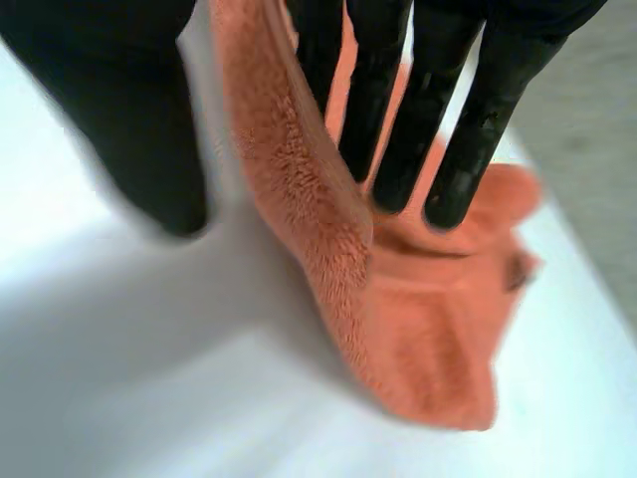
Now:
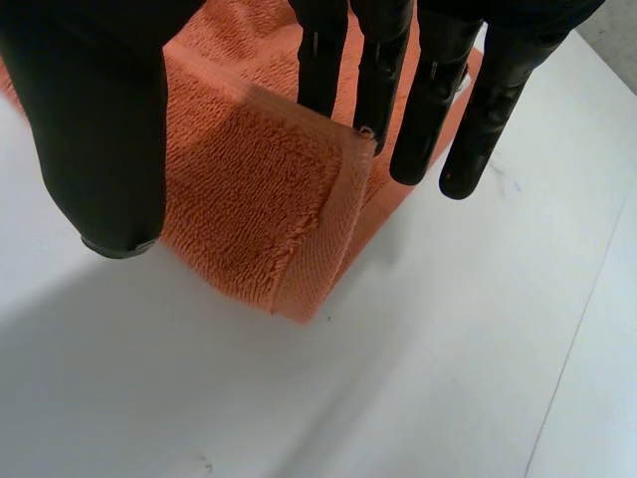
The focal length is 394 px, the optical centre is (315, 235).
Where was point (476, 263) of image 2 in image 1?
out of view
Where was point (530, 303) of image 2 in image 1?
out of view
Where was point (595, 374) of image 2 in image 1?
out of view
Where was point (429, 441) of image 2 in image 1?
out of view
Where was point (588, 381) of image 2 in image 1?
out of view
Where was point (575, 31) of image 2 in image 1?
[588, 258]
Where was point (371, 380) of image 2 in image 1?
out of view
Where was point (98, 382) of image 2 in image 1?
out of view
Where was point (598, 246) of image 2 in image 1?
out of view
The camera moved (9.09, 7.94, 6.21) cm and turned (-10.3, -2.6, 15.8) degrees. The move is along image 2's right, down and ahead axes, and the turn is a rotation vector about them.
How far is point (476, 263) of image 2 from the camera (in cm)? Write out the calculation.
Same point in image 1: out of view, so can't triangulate
Depth by eye ≈ 23.5 cm
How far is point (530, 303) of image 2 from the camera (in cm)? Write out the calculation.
Same point in image 1: out of view, so can't triangulate
Depth by eye ≈ 24.1 cm
